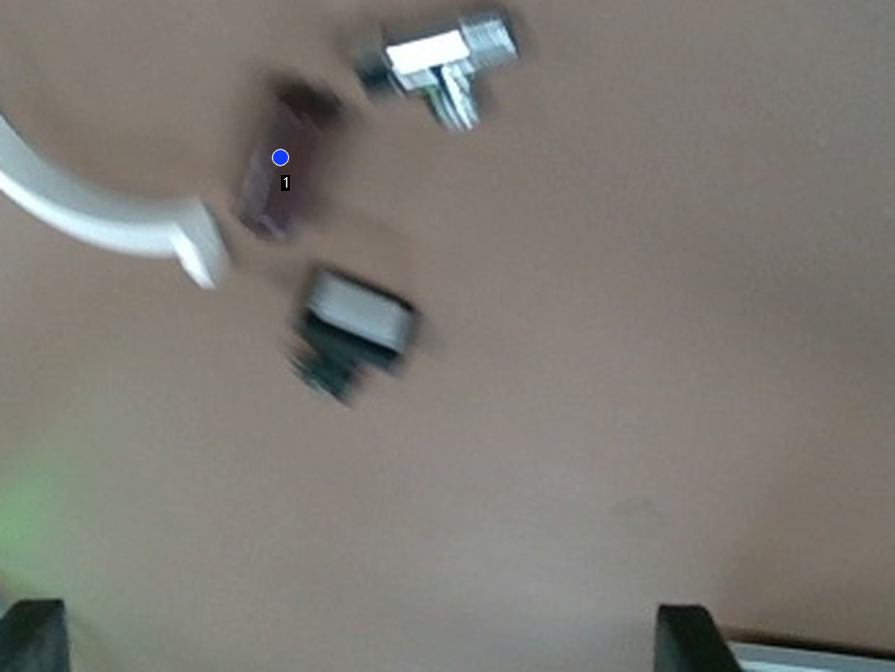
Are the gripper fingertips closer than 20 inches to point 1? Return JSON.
{"answer": true}
